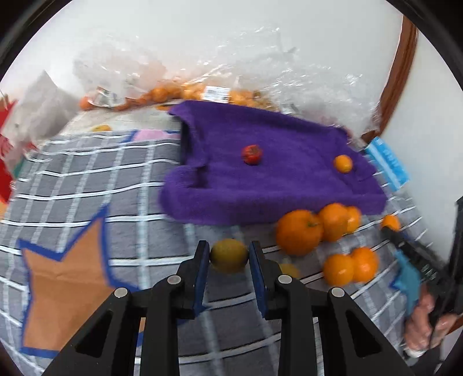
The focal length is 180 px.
Measured from the camera's view, what's the offset of the red fruit at (251, 154) from the purple towel at (209, 166) in left/right, up/down and forward/back?
right by 5 centimetres / up by 2 centimetres / forward by 1 centimetre

Is the red fruit at (251, 154) thinner than 4 centimetres in width? Write 1 for yes and 0 for no.
1

